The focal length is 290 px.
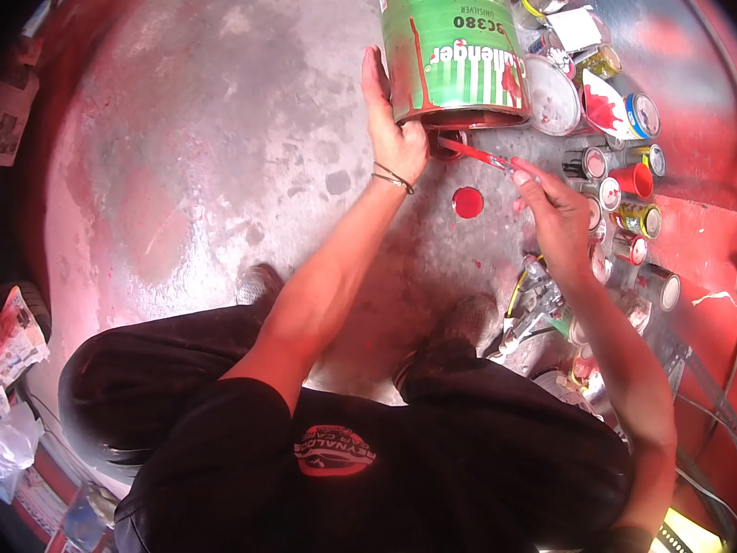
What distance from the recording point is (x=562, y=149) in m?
0.457

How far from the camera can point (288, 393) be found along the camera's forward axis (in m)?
0.255

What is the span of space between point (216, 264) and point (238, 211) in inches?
5.10

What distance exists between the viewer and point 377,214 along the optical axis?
0.326m

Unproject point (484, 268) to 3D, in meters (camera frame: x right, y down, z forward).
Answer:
(0.230, -0.018, 0.530)

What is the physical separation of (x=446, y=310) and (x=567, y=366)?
0.429 metres

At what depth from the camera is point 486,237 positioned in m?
0.513

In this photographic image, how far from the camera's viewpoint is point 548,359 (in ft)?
1.981

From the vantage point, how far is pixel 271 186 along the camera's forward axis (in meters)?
0.502

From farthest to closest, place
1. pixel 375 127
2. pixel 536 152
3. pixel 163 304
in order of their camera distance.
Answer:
pixel 163 304 > pixel 536 152 > pixel 375 127

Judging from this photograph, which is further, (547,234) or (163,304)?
(163,304)

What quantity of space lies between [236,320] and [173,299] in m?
0.312

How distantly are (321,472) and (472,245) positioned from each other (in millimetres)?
460

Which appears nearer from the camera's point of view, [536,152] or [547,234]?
[547,234]

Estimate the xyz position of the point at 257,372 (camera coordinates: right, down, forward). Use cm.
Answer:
(-10.4, 8.8, 23.9)

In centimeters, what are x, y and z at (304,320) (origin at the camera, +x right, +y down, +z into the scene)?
(-7.0, 4.7, 30.0)

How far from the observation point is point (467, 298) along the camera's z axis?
54.9cm

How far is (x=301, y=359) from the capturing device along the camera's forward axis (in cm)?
29.4

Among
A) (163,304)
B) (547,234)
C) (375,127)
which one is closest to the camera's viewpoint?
(547,234)

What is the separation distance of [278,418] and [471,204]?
463 millimetres

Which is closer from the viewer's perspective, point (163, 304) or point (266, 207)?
point (266, 207)

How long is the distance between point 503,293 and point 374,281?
0.885 ft

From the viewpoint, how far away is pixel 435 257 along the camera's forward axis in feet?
1.742
